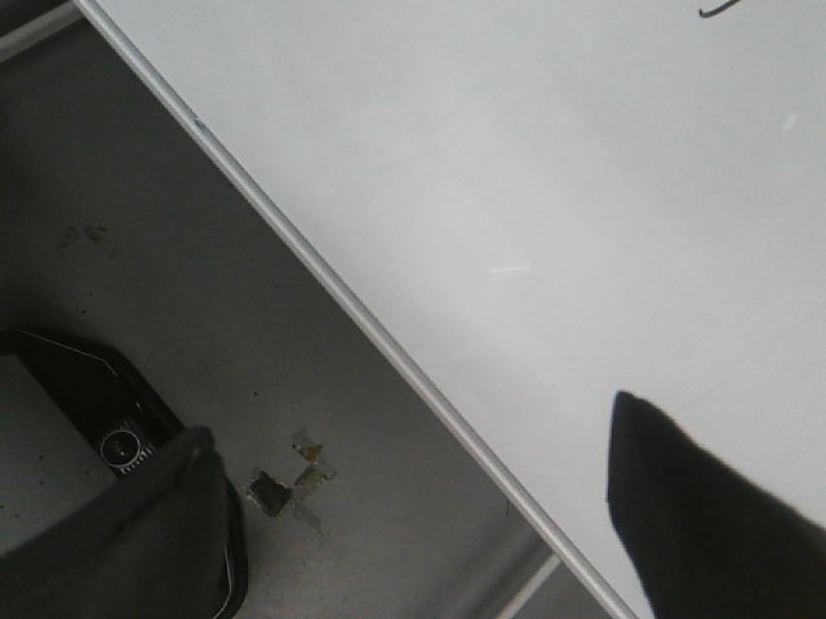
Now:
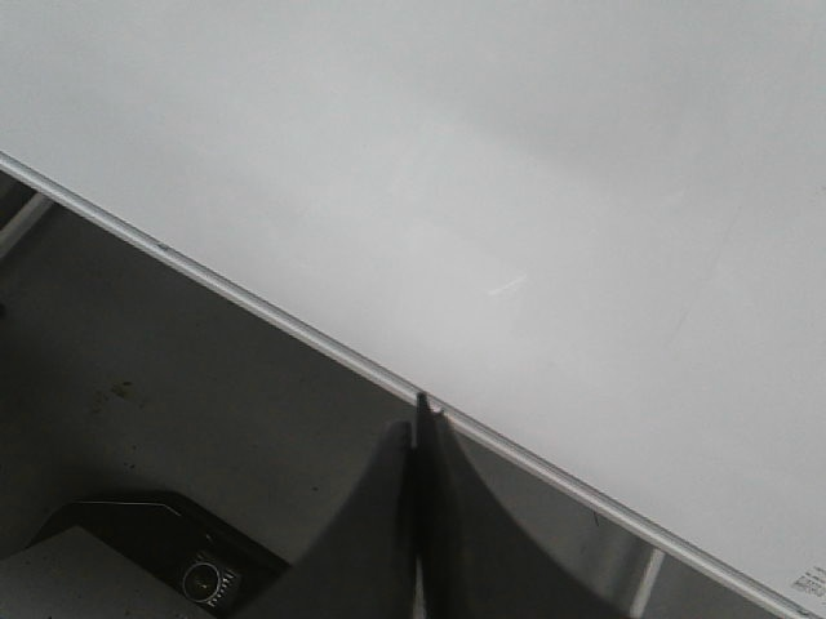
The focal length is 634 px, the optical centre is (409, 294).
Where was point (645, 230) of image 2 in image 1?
[705, 295]
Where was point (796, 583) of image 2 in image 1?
out of view
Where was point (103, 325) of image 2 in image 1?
[95, 162]
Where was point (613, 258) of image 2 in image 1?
[660, 309]
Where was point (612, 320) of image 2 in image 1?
[632, 366]
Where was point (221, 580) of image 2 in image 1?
[140, 453]
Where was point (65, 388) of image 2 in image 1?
[38, 212]
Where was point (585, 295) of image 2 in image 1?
[615, 334]
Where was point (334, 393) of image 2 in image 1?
[303, 310]
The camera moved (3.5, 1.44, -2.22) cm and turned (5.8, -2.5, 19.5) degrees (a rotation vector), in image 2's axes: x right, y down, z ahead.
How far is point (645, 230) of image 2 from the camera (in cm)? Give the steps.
In image 1: (705, 295)
Lens distortion: small
Without the rotation = (705, 295) rotated by (-5.8, 2.5, -19.5) degrees = (732, 253)
Disparity in x = 732 - 645 = 87 px
Pixels from centre = 732 - 409 = 323 px
Depth = (focal length * move right - pixels from centre * move ahead) / disparity = (634 * 3.5 - 323 * (-2.22)) / 87 = (2219 - (-717.06)) / 87 = 2936.06 / 87 = 33.7 cm
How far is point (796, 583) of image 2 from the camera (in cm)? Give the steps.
In image 1: out of view, so can't triangulate
Depth ≈ 40.8 cm
